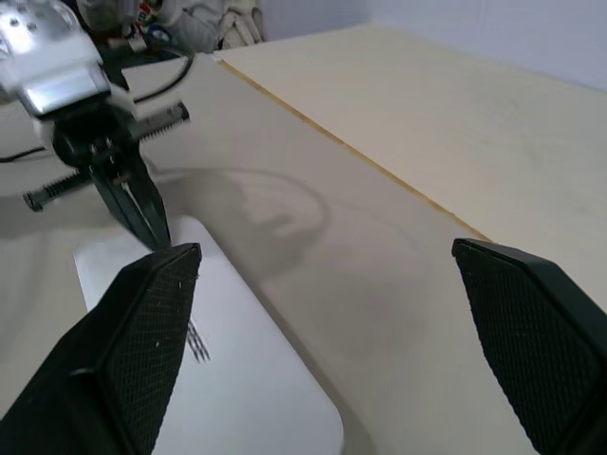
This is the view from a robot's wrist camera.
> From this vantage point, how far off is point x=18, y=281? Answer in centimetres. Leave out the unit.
27.4
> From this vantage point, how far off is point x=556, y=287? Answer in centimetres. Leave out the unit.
6.6
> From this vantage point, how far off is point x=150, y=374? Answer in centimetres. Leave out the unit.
6.8
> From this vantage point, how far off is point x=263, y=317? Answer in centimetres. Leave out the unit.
23.7
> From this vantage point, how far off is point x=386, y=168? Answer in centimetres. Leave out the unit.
38.6
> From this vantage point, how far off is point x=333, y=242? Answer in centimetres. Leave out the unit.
29.4
